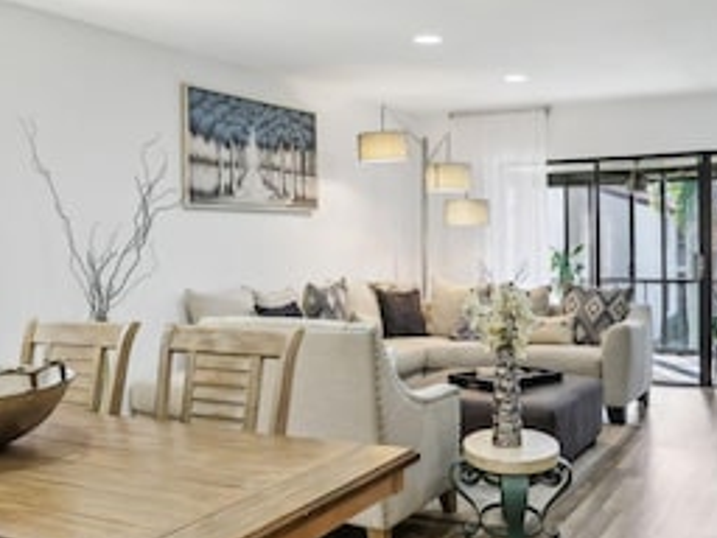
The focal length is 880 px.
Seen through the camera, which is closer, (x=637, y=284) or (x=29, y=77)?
(x=29, y=77)

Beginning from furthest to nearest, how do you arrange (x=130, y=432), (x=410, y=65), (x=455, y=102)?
(x=455, y=102) > (x=410, y=65) > (x=130, y=432)

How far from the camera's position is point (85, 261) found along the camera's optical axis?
4.75 metres

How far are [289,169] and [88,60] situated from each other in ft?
6.94

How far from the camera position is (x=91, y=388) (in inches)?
113

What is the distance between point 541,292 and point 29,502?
5.54 metres

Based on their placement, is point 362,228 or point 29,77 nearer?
point 29,77

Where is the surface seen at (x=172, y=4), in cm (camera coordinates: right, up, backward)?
(-93, 132, -430)

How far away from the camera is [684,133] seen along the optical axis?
7.46m

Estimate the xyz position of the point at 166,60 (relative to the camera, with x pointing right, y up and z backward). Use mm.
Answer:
(-1185, 1293, -5338)

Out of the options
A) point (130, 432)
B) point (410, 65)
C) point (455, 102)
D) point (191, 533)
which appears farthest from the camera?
point (455, 102)

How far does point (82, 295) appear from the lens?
4742 millimetres

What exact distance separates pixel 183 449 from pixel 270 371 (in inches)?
50.5

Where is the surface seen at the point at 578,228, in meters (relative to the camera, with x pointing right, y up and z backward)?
(1.99, 0.39, -8.01)

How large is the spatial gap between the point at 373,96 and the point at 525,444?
423 centimetres

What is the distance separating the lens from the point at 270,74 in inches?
248

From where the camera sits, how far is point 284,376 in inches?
102

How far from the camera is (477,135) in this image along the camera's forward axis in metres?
8.25

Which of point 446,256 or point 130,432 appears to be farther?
point 446,256

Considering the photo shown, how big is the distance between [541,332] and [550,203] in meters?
1.86

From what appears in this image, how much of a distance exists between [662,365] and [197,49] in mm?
5137

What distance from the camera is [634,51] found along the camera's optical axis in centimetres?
556

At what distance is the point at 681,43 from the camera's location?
5308 millimetres
